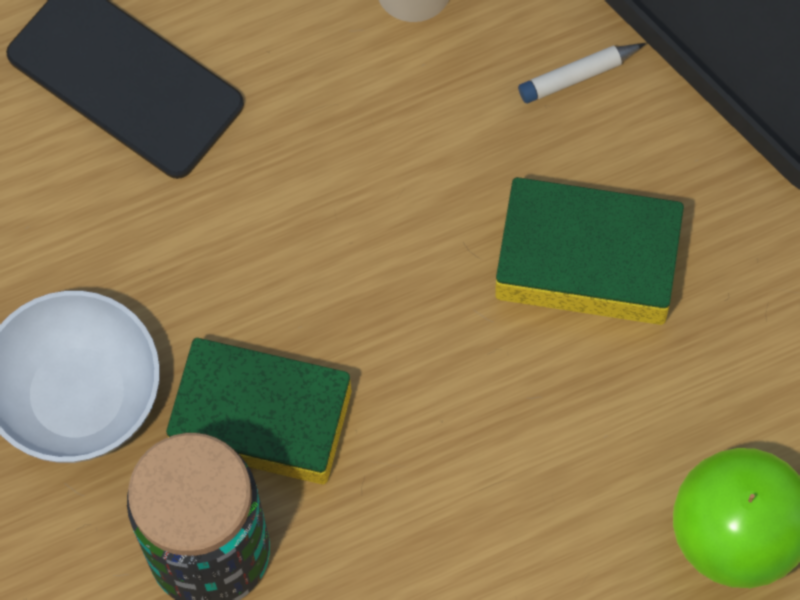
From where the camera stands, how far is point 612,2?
5.585 feet

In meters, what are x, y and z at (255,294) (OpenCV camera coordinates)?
(-0.091, -0.003, 1.646)

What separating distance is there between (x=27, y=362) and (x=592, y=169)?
378 millimetres

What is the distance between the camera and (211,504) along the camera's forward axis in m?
1.460

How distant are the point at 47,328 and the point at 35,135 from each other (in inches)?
5.48

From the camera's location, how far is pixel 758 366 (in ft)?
5.328

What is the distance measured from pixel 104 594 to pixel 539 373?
0.300 meters

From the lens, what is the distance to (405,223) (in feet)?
5.449

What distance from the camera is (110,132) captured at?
1.679 metres

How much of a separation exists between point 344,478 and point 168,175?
0.758 ft

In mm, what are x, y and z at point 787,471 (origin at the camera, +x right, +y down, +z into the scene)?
(227, 101, 1534)

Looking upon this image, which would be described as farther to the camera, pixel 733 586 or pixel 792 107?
pixel 792 107

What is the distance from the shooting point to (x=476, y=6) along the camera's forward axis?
171.2 centimetres

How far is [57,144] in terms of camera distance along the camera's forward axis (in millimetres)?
1684

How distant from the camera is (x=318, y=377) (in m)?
1.592

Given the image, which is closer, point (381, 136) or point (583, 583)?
point (583, 583)

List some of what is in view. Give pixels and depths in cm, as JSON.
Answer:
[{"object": "sponge", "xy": [263, 408], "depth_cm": 158.6}, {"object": "bowl", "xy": [74, 376], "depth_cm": 162.5}]
